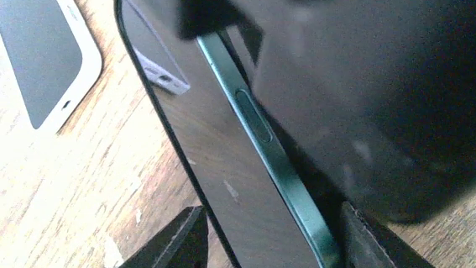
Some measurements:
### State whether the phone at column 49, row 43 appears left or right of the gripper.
Left

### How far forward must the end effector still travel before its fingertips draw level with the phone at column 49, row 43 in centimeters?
Roughly 15.2 centimeters

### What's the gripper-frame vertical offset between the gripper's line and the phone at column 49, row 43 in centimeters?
Up 1.5 centimeters

